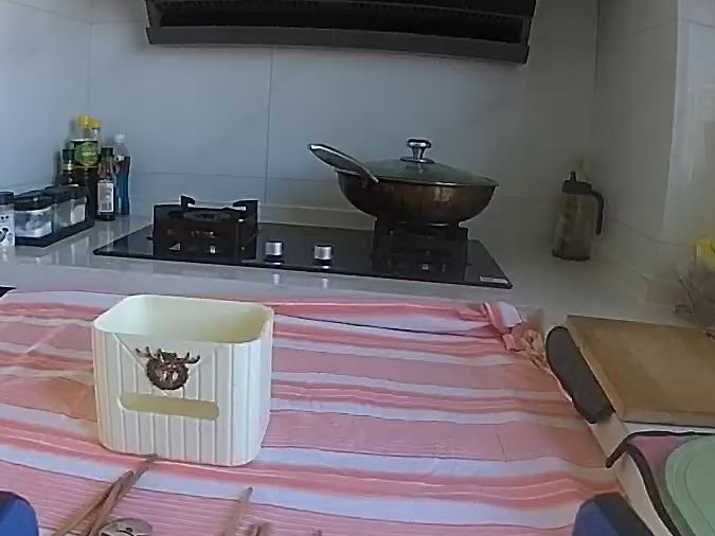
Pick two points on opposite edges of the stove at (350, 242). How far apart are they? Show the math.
Real size: about 69.5 cm
Edge pixels: (150, 226), (489, 253)
Apparent size = sqrt((489 - 150)^2 + (253 - 226)^2) = 340 px
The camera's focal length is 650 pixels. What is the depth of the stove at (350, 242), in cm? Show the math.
Depth = focal length * real size / apparent size = 650 * 69.5 / 340 = 132.9 cm
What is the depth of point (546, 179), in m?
1.467
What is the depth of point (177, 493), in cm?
54.3
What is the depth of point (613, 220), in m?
1.241
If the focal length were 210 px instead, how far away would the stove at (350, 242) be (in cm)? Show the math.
Depth = focal length * real size / apparent size = 210 * 69.5 / 340 = 42.9 cm
